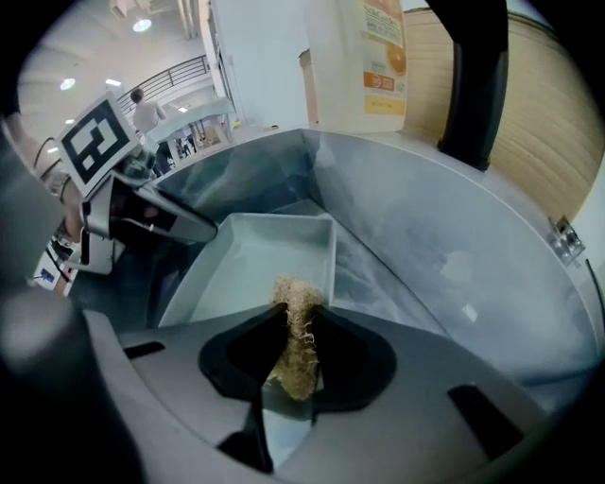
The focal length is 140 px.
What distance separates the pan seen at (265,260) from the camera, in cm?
Roughly 19 cm
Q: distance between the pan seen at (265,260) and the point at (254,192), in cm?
Roughly 12 cm
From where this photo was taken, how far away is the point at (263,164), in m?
Roughly 0.21 m
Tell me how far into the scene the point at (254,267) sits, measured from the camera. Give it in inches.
Roughly 7 in
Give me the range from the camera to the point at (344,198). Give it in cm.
Roughly 19 cm
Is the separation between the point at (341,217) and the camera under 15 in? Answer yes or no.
Yes
